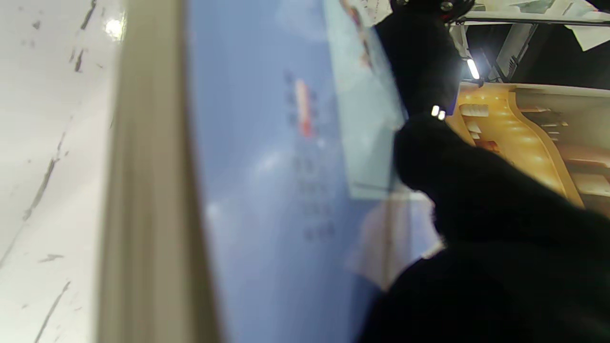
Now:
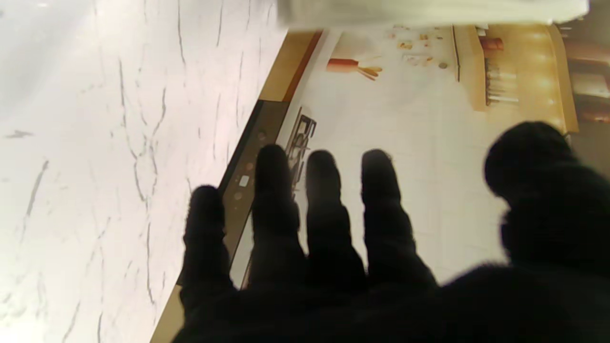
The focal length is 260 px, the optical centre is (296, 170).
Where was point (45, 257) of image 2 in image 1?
out of view
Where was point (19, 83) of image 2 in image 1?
[68, 223]
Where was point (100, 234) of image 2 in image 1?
out of view
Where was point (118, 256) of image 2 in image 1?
out of view
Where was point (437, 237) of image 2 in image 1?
out of view
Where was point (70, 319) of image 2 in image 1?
out of view
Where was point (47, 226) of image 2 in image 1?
out of view
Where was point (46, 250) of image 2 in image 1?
out of view
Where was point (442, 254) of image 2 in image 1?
out of view
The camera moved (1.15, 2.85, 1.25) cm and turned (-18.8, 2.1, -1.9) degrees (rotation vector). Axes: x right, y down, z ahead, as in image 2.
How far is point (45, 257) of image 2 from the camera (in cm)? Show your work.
In image 1: out of view, so can't triangulate
Estimated depth ≈ 20.2 cm
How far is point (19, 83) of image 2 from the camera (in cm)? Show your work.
In image 1: (68, 223)
Lens distortion: too large to triangulate
Estimated depth ≈ 16.0 cm
